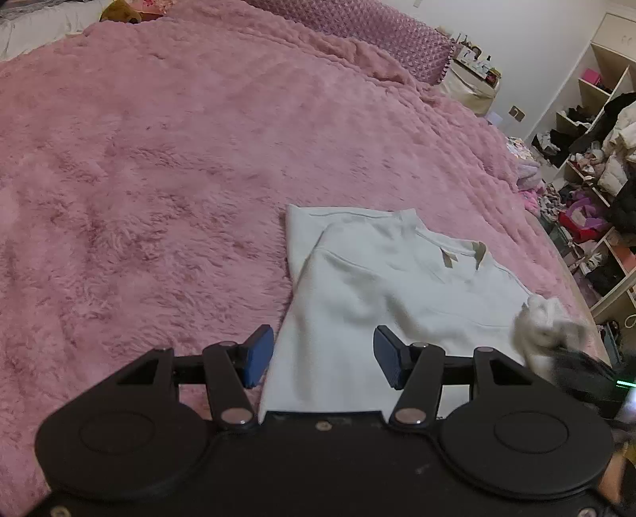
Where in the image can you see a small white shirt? (381, 286)
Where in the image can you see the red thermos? I'd need a view that shows the red thermos, and this one doesn't.
